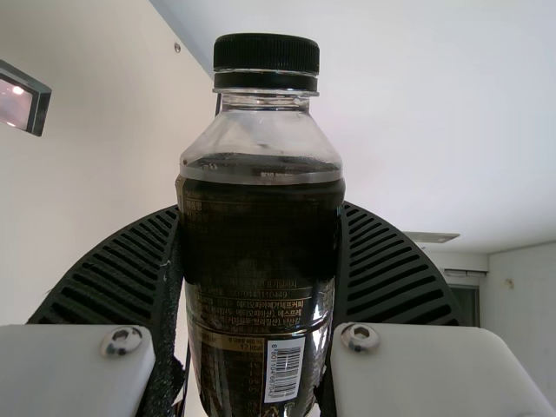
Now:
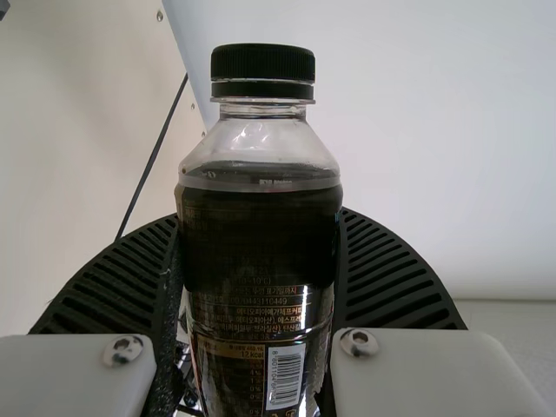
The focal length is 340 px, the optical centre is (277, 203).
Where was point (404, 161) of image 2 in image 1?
[463, 100]
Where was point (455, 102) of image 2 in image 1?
[503, 14]
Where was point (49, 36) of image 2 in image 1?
[88, 101]
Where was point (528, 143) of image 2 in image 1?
out of view
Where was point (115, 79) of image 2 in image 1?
[154, 117]
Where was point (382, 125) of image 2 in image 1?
[426, 70]
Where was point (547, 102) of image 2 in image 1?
out of view
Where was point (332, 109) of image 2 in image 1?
[366, 72]
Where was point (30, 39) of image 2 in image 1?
[75, 110]
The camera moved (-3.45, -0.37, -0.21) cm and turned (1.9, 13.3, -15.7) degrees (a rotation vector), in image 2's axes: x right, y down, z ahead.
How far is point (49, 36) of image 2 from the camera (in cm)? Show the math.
Same point in image 1: (88, 101)
Lens distortion: small
Corrected for the turn = (88, 101) rotated by (-1.9, -13.3, 15.7) degrees = (14, 31)
Shift in x = 14 - 49 = -35 px
Pixels from centre = 14 - 277 = -263 px
Depth = (focal length × move right - pixels from centre × move ahead) / shift = (340 × (-3.45) - (-263) × (-0.21)) / (-35) = (-1173 - 55.23) / (-35) = -1228.23 / (-35) = 35.1 cm
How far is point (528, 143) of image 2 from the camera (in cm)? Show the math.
Same point in image 1: out of view, so can't triangulate
Depth ≈ 65.5 cm
